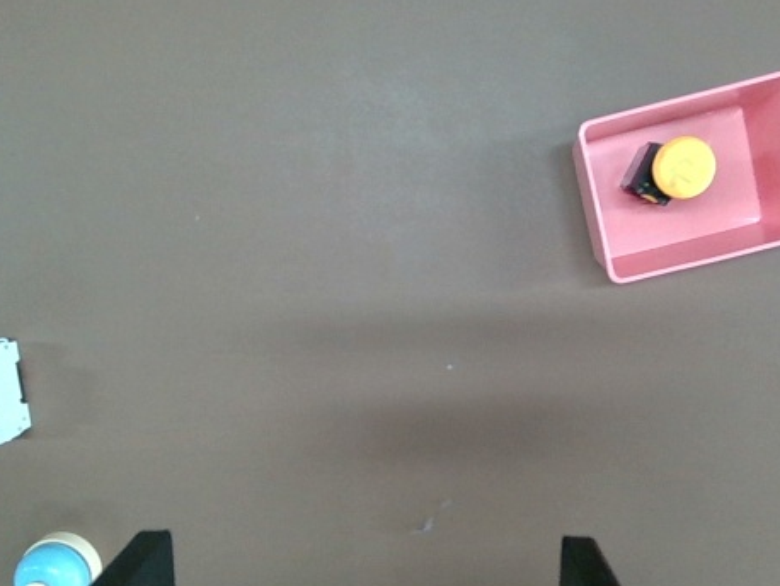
According to the camera on the gripper, do we move up or down to point at the pink-red box at (762, 203)? Answer in JSON.
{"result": "up"}

In the wrist camera image, what side-to-side and up-down translation aligns the tool tip with the yellow button at (682, 169), in meters? Answer in JSON. Use signs: + is right and up.
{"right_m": 0.181, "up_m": 0.120}

Determine whether the pink-red box at (762, 203) is positioned to the right of the gripper in the frame. Answer in JSON.
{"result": true}

Would a 0.7 m advance of the TCP along its approach vector fall short of the pink-red box at (762, 203)? Answer in JSON.
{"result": false}

If the hand keeps moving straight where it points, how far until the fingertips are level with the yellow button at (682, 169), in meters? Answer in JSON.
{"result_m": 0.265}

